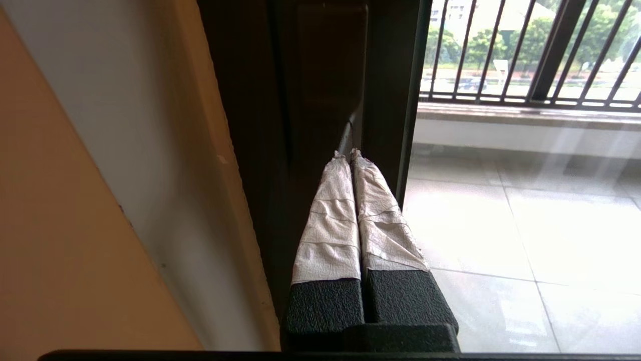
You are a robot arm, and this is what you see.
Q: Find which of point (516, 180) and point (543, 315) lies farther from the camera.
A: point (516, 180)
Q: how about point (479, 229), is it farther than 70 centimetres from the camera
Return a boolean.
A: true
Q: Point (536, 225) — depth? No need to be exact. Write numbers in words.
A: one hundred forty-one centimetres
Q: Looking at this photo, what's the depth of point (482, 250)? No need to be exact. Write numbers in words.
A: one hundred thirty-four centimetres
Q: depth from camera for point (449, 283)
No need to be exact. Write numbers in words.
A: one hundred twenty-four centimetres
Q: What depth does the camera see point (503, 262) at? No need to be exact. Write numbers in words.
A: one hundred twenty-nine centimetres
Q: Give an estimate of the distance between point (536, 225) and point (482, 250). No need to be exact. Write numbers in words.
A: thirty centimetres
